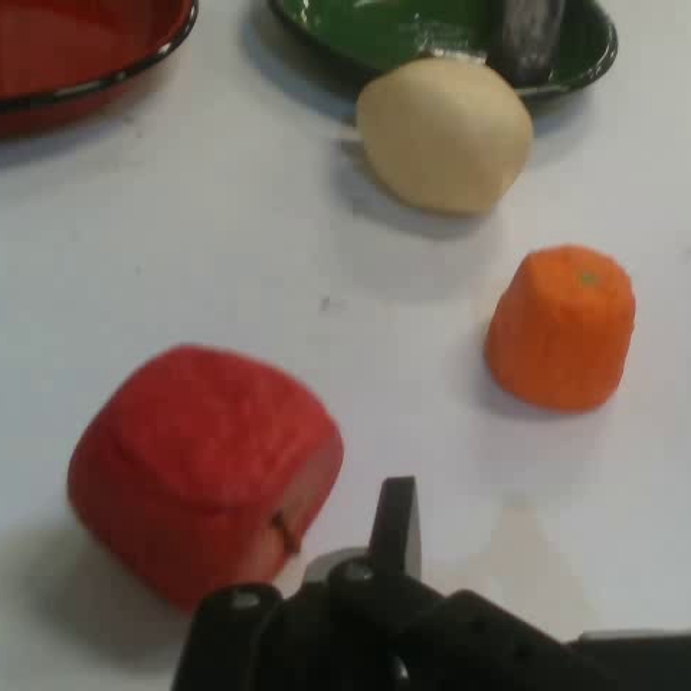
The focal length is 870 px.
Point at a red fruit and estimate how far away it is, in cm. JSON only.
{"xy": [205, 470], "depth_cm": 23.2}
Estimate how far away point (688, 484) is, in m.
0.345
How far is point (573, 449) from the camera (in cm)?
34.6
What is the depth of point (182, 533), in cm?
23.3
